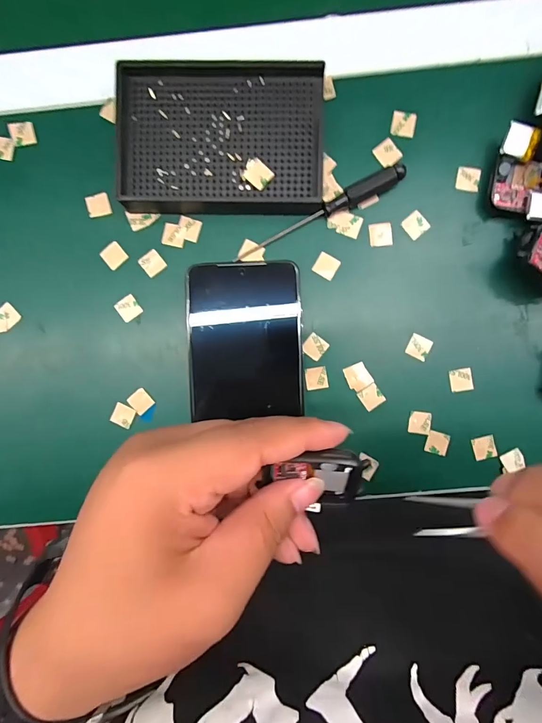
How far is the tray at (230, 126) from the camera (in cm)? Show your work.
Edge pixels: (116, 137), (321, 137)
Actual size parallel to the image plane ≈ 14.0 cm
Size in pixels = 321 − 116 = 205 px
Focal length ≈ 370 px
Depth = focal length × actual size ÷ size in pixels = 370 × 14.0 ÷ 205 = 25.3 cm
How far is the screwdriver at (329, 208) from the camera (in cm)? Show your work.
Edge pixels: (237, 257), (406, 172)
Actual size parallel to the image plane ≈ 13.0 cm
Size in pixels = √((406 − 237)² + (257 − 172)²) = 189 px
Depth = focal length × actual size ÷ size in pixels = 370 × 13.0 ÷ 189 = 25.4 cm
